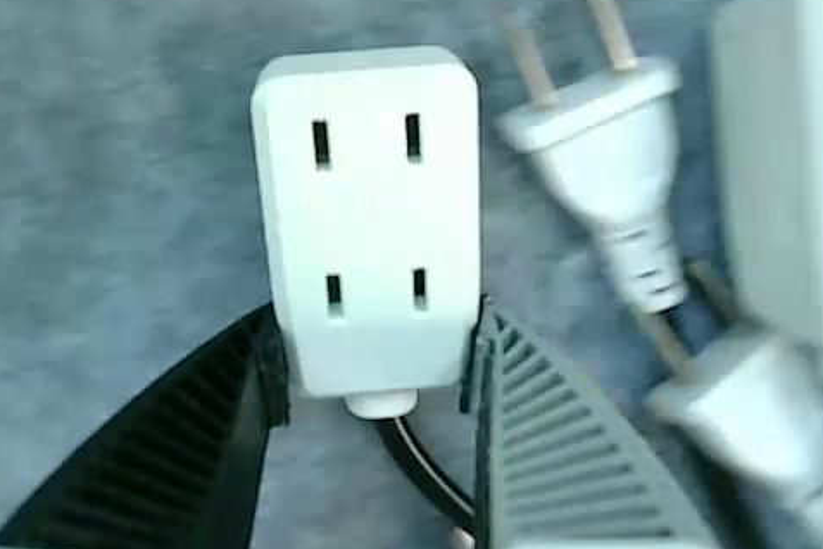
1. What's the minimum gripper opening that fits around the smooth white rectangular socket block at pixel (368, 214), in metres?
About 0.032 metres.
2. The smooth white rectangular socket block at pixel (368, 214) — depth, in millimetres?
Somewhere near 117 millimetres.
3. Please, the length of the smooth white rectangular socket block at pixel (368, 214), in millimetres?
My estimate is 61 millimetres.
